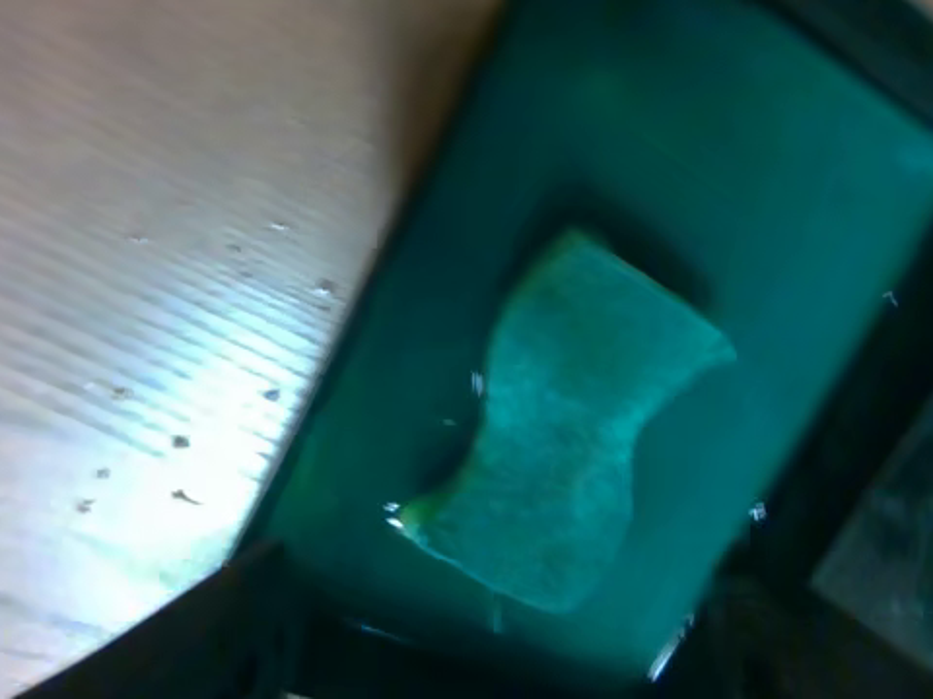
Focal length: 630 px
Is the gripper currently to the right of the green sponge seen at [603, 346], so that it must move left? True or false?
False.
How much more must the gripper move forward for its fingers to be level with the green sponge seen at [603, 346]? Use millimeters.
110 millimeters.
